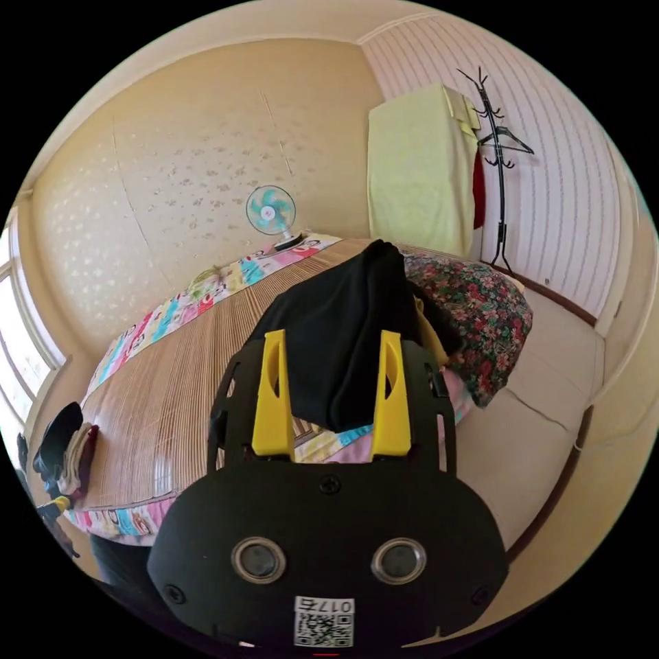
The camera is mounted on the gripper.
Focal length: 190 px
is the surface at (437,206) further away than 20 inches from cam
Return a boolean.
Answer: True
how far is the surface at (437,206) from the surface at (245,193) in real life
Answer in inches. Roughly is fine. Don't use digits.
Answer: Fifty-three inches.
Which one is deeper in the image, the surface at (217,361) or the surface at (263,263)?
Answer: The surface at (263,263).
between the surface at (245,193) and the surface at (242,328) which is further from camera
Answer: The surface at (245,193).
Does the surface at (442,244) fall at a range of less than 20 inches from the camera? Return a boolean.
Answer: False
If you measured straight from the surface at (440,228) to the surface at (263,263) with a ruler, what would you get, in inches? Roughly is fine. Don't use digits.
Answer: Forty-eight inches.
distance from camera to the surface at (440,228), in inches? Roughly is fine. Don't use digits.
Answer: Forty-two inches.
